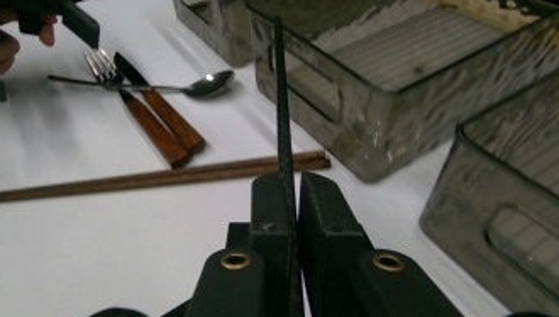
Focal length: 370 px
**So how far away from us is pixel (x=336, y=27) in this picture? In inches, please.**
14.1 in.

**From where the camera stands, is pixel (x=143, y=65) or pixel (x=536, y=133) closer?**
Pixel (x=536, y=133).

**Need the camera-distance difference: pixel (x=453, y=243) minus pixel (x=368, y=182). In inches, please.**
-1.9 in.

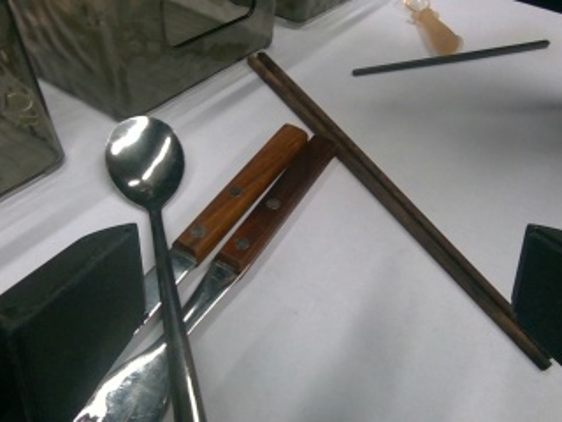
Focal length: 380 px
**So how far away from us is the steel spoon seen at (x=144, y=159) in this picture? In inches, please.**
7.1 in.

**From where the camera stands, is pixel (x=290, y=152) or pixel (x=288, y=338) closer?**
Pixel (x=288, y=338).

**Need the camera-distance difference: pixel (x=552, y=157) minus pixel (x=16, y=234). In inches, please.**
3.3 in.

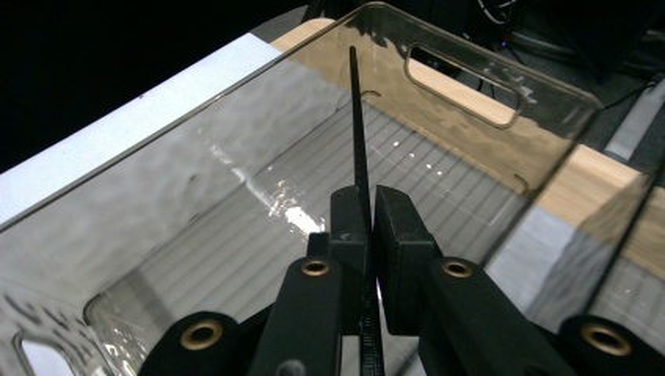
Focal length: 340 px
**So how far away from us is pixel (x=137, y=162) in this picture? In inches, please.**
6.7 in.

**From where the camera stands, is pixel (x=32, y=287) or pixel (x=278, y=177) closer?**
Pixel (x=32, y=287).

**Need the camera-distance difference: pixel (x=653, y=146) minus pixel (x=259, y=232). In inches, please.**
34.2 in.

